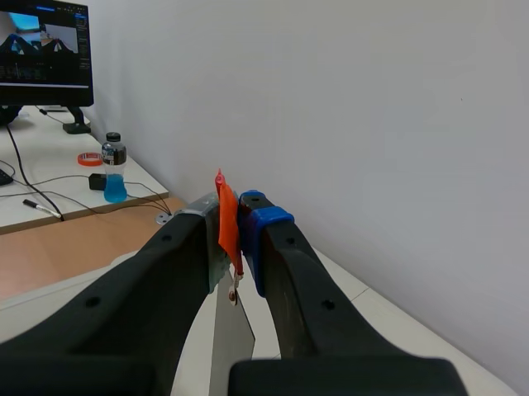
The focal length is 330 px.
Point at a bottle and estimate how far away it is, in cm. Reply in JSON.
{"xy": [114, 150], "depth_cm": 94.9}
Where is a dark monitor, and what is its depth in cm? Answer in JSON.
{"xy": [45, 35], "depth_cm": 109.8}
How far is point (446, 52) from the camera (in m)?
0.480
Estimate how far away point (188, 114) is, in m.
0.989
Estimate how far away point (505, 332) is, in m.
0.501
